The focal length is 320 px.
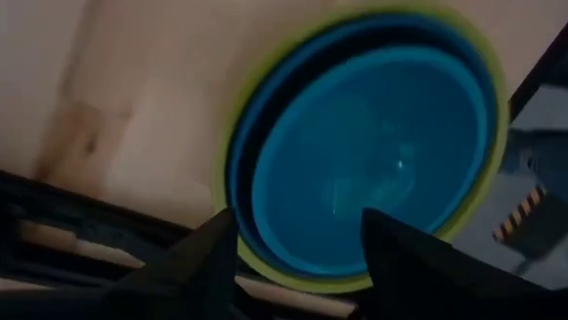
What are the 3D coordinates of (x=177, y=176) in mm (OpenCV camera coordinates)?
(-86, 13, 253)

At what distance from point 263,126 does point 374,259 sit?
3.95 inches

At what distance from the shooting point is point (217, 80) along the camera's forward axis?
232 mm

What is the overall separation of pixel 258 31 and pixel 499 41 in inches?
8.45

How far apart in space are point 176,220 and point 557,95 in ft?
1.283

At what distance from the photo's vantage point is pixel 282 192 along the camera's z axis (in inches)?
8.18

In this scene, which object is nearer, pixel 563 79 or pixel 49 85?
pixel 49 85

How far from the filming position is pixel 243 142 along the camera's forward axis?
0.571ft

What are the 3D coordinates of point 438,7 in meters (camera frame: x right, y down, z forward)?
(0.121, -0.120, 0.253)

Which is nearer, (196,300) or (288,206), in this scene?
(196,300)

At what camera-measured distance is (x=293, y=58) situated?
0.164 metres

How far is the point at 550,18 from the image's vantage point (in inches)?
11.22

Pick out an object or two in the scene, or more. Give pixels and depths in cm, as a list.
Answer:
- teal blue bowl (380,153): 23.3 cm
- light blue bowl (341,167): 23.2 cm

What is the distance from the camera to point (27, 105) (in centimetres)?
20.5

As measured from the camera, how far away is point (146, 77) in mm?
218

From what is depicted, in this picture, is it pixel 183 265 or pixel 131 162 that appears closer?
pixel 183 265

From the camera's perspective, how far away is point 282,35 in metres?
0.231
